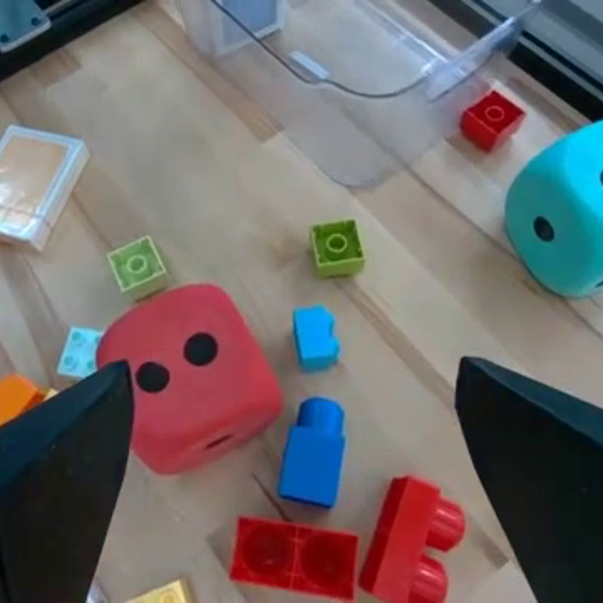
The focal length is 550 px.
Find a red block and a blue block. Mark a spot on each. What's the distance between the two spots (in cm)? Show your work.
Red block: at (295, 558), depth ≈ 27.6 cm
Blue block: at (310, 478), depth ≈ 29.6 cm
Offset in the image plane ≈ 3.6 cm
Depth offset = 29.6 − 27.6 = 2.0 cm
Distance = √(offset in the image plane² + depth offset²) = √(3.6² + 2.0²) = 4.1 cm
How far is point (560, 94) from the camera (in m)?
0.422
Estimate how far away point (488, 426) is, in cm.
9.5
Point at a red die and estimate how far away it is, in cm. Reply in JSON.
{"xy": [205, 384], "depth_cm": 27.1}
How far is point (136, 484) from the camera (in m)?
0.332
